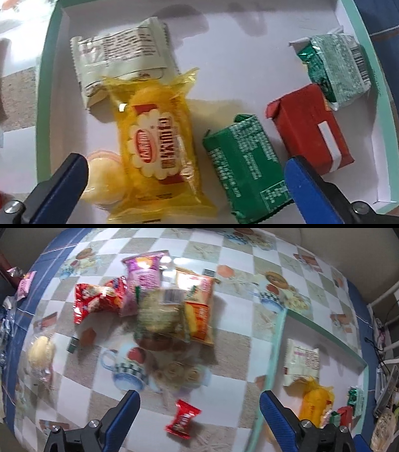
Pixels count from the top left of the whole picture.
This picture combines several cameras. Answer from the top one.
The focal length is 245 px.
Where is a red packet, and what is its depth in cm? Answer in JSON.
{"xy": [309, 127], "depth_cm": 15.5}
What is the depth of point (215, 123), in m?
0.186
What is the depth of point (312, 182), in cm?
8.2
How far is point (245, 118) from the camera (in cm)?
16.2
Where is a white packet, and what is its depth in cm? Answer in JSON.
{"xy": [120, 53], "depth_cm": 18.6}
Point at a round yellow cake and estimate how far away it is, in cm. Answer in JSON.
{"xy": [101, 181], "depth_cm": 14.3}
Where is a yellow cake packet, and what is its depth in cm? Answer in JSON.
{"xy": [158, 143], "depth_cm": 13.9}
